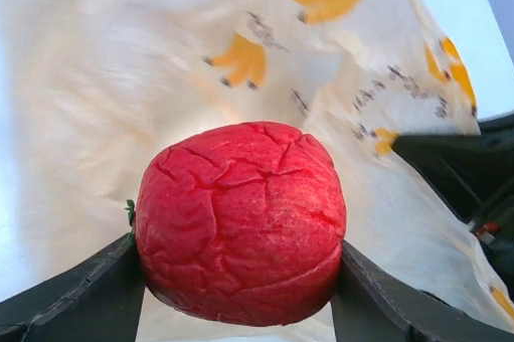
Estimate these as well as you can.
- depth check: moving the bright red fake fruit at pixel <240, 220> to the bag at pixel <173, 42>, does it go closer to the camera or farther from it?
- Farther.
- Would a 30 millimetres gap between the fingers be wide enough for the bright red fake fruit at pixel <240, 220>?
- No.
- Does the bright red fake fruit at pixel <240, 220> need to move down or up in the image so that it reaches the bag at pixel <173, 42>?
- Up.
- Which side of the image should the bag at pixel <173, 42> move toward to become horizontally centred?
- Right.
